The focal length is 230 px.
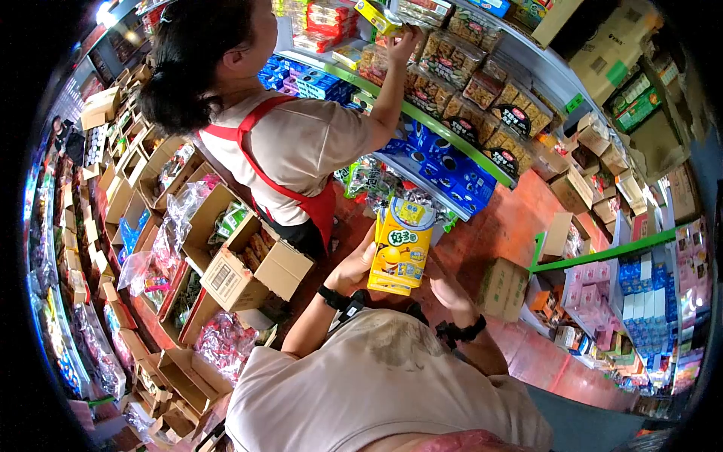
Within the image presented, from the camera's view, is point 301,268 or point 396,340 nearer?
point 396,340

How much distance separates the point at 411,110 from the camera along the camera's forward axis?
2.610 feet

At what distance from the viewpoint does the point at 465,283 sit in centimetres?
151.8

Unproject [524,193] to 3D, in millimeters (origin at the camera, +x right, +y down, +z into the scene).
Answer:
(1457, -381, 1981)

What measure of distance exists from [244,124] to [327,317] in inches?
16.35

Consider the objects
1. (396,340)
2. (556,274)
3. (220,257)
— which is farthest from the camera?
(556,274)

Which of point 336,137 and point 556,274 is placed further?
point 556,274

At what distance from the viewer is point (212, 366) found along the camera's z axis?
84.9 cm

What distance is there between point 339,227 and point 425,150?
2.914 feet

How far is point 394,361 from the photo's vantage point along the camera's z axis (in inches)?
12.26

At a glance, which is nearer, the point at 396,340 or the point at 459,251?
the point at 396,340

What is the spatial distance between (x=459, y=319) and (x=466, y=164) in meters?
0.811

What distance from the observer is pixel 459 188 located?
3.421 feet

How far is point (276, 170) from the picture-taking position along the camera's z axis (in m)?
0.396

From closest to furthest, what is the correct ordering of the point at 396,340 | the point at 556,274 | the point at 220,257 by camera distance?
the point at 396,340 < the point at 220,257 < the point at 556,274

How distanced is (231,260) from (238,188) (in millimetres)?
562

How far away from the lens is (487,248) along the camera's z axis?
5.600 ft

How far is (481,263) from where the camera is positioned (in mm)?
1615

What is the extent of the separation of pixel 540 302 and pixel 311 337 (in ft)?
5.856

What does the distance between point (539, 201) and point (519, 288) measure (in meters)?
1.082

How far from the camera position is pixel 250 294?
0.829 metres

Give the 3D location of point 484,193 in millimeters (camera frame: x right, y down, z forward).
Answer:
(514, -190, 1057)

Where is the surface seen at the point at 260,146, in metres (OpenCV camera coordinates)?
(-0.210, -0.149, 0.344)
